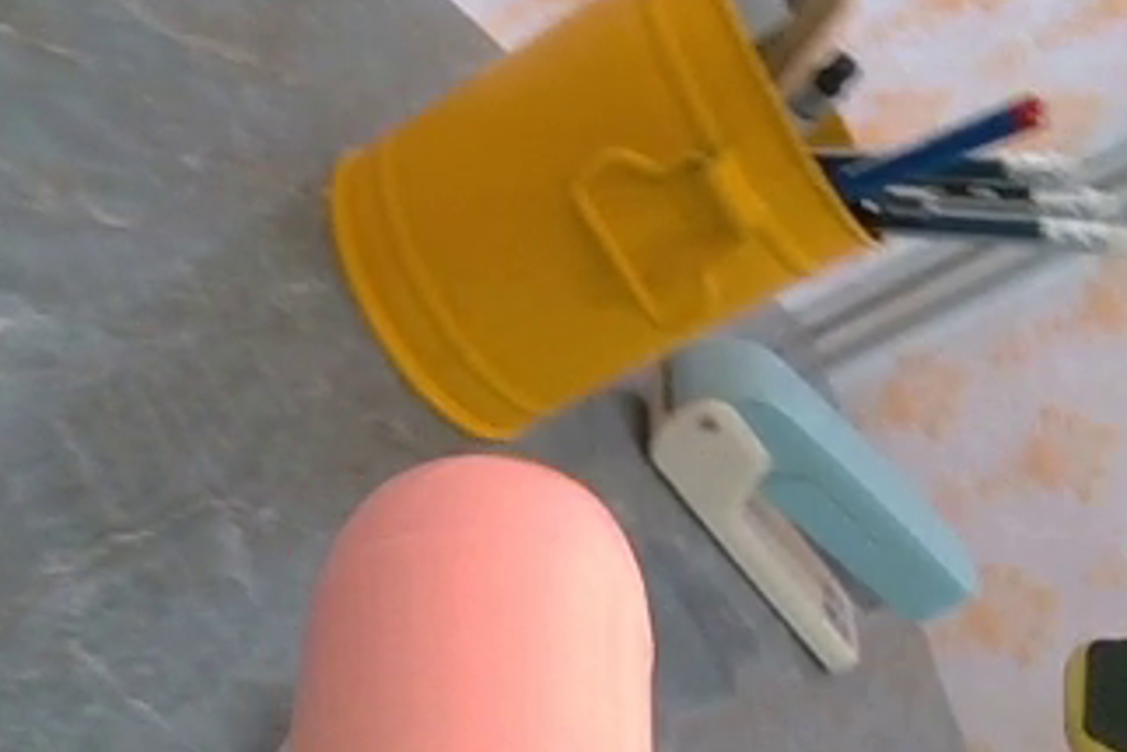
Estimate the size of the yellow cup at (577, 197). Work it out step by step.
True size ≈ 11.3 cm
Edges: (366, 310), (774, 93)
Apparent size = √((774 - 366)² + (310 - 93)²) = 462 px
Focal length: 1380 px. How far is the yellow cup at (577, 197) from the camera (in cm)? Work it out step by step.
Depth = focal length × true size / apparent size = 1380 × 11.3 / 462 = 33.8 cm
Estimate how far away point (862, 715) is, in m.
0.56
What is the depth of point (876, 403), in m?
0.83
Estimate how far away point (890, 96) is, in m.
0.68
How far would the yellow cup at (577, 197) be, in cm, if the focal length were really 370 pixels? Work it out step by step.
Depth = focal length × true size / apparent size = 370 × 11.3 / 462 = 9.0 cm
